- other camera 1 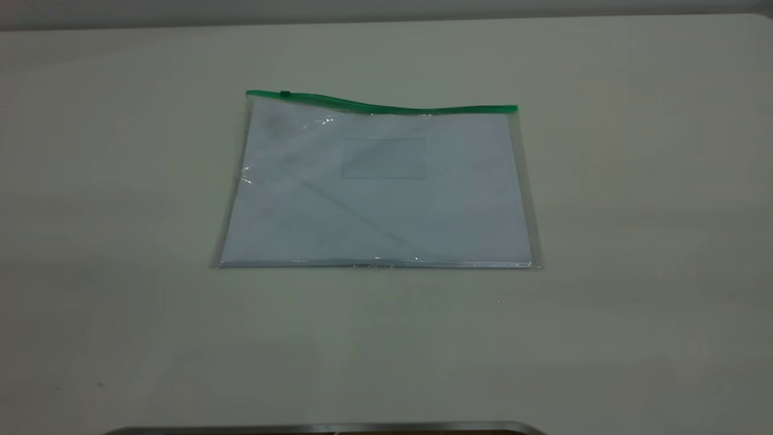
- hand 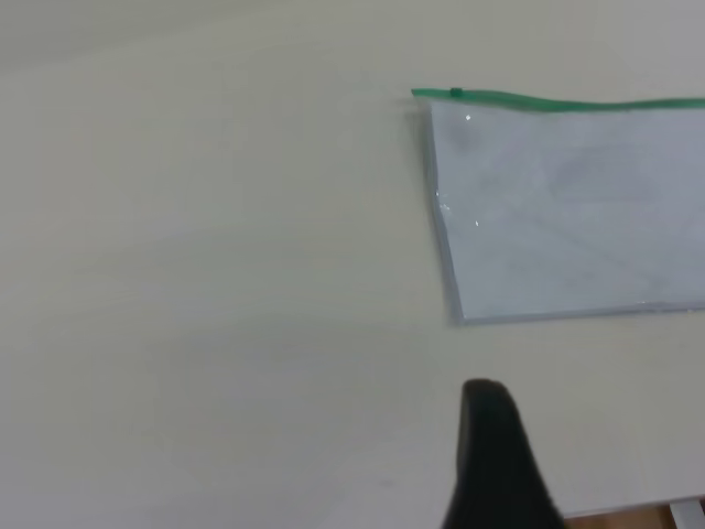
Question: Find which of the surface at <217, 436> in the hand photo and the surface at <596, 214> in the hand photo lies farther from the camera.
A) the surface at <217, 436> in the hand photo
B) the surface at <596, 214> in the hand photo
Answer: B

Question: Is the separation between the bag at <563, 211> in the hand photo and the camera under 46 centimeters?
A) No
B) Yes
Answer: A

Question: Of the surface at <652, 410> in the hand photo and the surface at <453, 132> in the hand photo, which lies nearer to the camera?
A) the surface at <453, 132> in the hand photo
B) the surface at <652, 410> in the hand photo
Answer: B

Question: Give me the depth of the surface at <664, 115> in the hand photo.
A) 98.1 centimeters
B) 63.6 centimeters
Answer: B

